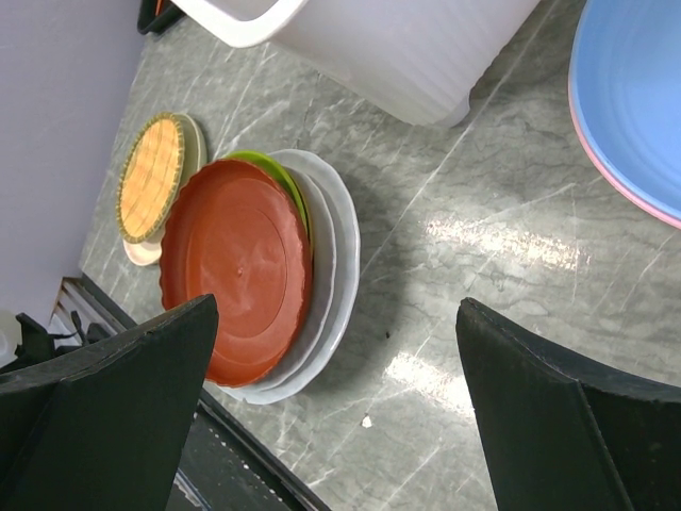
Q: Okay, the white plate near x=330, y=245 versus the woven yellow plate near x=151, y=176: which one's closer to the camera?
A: the white plate
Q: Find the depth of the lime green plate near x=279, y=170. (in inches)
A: about 12.2 in
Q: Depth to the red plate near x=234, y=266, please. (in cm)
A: about 33.9 cm
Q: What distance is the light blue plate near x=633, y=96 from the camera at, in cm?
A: about 22.0 cm
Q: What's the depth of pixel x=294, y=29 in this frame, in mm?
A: about 177 mm
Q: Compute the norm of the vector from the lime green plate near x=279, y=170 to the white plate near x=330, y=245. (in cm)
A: about 7.0 cm
